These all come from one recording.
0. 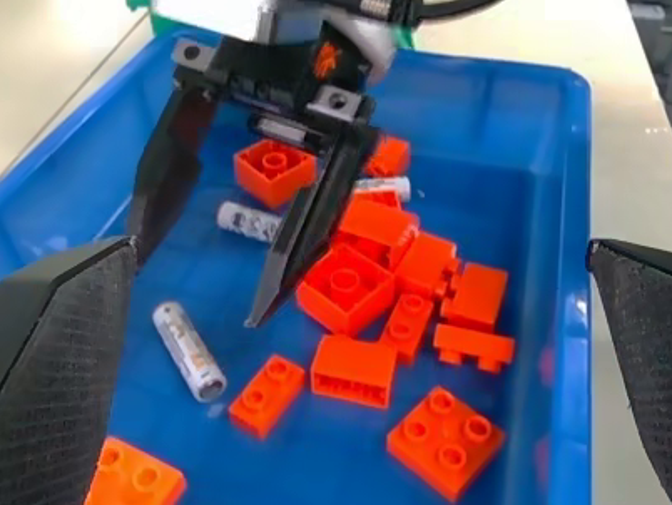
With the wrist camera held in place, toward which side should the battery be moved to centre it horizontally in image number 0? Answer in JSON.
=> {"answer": "right"}
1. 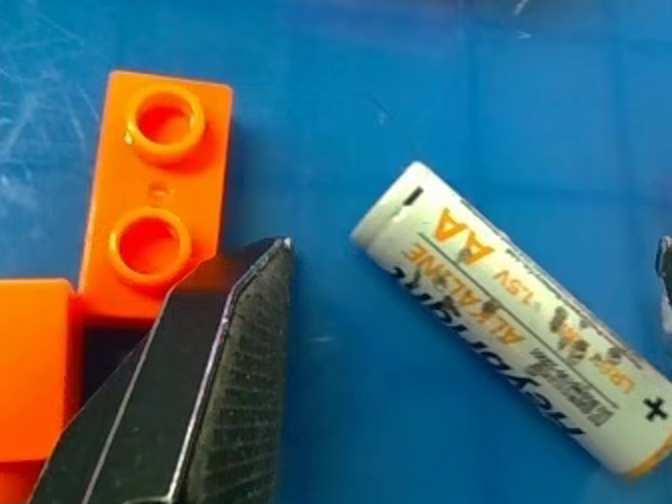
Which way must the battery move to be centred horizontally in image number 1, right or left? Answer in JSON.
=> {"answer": "left"}
